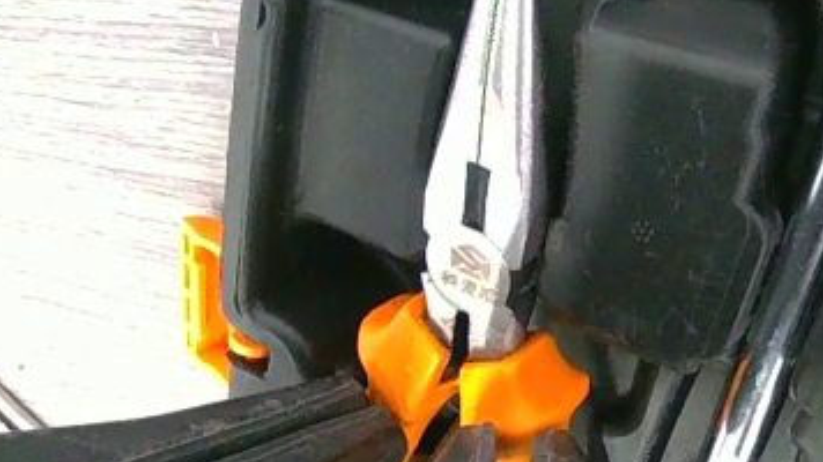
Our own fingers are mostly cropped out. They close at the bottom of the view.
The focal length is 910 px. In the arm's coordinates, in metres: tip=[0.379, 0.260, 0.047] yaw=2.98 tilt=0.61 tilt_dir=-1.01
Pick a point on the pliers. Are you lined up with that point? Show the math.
Pliers: at (449, 343)
Going straight down, the gripper lands at: (513, 444)
Gap right in the picture ≈ -0.013 m
Gap up in the picture ≈ 0.015 m
Picture right, in the arm's axes = (cos(yaw), sin(yaw)) = (cos(2.98), sin(2.98)) = (-0.987, 0.161)
Picture up, in the arm's axes = (-sin(yaw), cos(yaw)) = (-0.161, -0.987)
Move = gap right × picture right + gap up × picture up = -0.013 × (-0.987, 0.161) + 0.015 × (-0.161, -0.987) = (0.010, -0.017) m
Goal = tip + move = (0.379, 0.260) + (0.010, -0.017) = (0.389, 0.243) m
Length of the move = √(0.010² + (-0.017)²) = 0.01972 m
Lined up (within 0.02 m)? 0.01972 < 0.02, so yes
